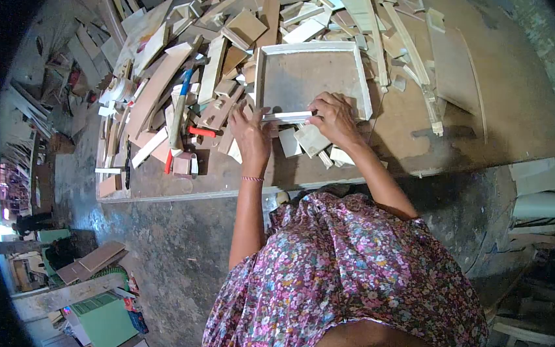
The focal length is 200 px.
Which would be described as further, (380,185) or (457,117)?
(457,117)

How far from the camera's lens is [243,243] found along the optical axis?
0.362 m

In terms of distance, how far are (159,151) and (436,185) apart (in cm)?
167.8

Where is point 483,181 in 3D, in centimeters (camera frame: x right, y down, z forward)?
(179.9, 5.6, 105.6)

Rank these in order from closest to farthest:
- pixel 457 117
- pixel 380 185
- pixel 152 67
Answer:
1. pixel 380 185
2. pixel 457 117
3. pixel 152 67

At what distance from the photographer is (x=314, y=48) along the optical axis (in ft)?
1.357

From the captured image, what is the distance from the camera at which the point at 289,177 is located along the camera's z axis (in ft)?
1.520

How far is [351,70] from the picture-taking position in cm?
39.9

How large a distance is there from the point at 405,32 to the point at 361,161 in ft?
1.542

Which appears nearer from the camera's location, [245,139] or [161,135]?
[245,139]

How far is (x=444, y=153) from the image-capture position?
39.0 centimetres

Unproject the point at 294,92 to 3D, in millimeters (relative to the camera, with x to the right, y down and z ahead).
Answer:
(34, -175, 410)

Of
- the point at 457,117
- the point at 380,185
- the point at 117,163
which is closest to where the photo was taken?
the point at 380,185

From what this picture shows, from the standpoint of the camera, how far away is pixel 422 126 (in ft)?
1.338

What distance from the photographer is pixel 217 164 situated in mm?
502

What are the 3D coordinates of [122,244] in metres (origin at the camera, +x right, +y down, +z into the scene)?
(-2.115, 0.924, 1.974)

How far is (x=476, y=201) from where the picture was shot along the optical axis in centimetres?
107.8

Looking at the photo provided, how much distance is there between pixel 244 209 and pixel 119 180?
70.0cm

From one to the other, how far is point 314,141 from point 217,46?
1.391ft

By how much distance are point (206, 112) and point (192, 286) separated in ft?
5.800

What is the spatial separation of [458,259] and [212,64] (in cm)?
201.4

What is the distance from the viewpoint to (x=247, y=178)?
0.358 meters
